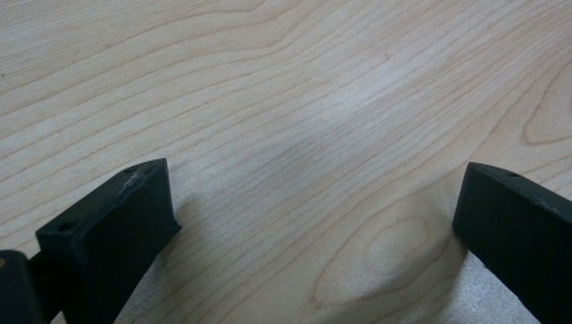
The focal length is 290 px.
depth from camera for pixel column 551, row 96
Use metres. Roughly is fine. 0.12
Pixel column 431, row 255 or pixel column 165, row 95, which one's closer? pixel column 431, row 255
How far is pixel column 431, row 255 from pixel column 316, row 85? Use metres. Roughly is fine. 0.07
What's the camera depth reading for pixel column 275, row 222? Use metres. Roughly is fine. 0.10
What's the 3D distance pixel column 551, row 96 to pixel column 165, row 95? Use metres. Roughly is fine. 0.16
